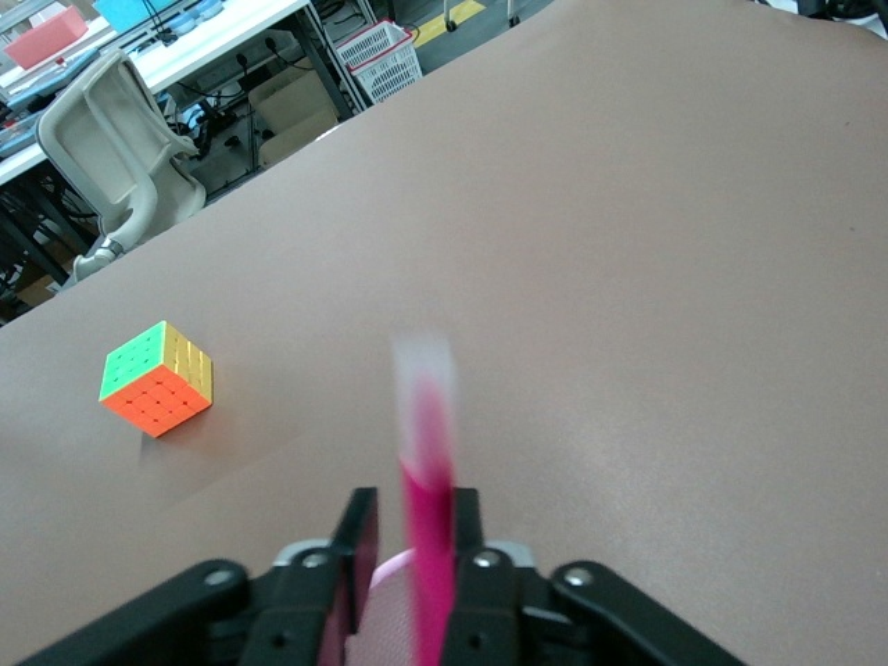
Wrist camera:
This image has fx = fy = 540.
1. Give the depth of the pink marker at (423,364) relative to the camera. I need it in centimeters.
Approximately 38.8cm.
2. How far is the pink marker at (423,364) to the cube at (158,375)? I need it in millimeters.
Close to 212mm.
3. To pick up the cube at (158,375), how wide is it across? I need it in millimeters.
Looks like 87mm.
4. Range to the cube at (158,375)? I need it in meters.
Estimated at 0.419m.
